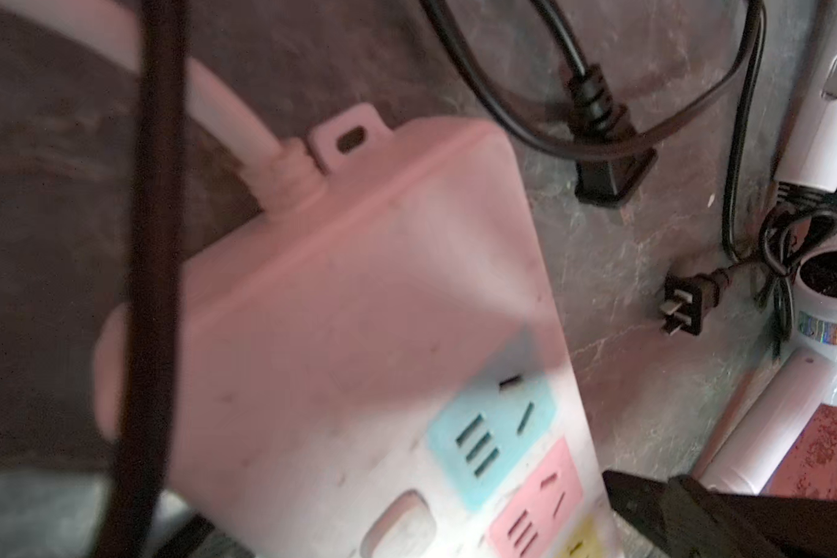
<question>To push the black plug @ 692,294 aside, should the gripper travel along the left or right part of the frame?</question>
<answer>Right.</answer>
<question>If the two objects were actually the same size, which would look bigger in the image, the black plug @ 692,294 or the power strip @ 382,442?</question>
<answer>The power strip.</answer>
<question>If you guide a person facing the camera toward the black plug @ 692,294 by clock directions, with 12 straight ahead, is it closer to 9 o'clock or 3 o'clock?</question>
<answer>9 o'clock.</answer>
<question>Suppose a radar at the camera lens pinged once. Would the echo off the power strip @ 382,442 arrive before the echo off the black plug @ 692,294?</question>
<answer>Yes.</answer>
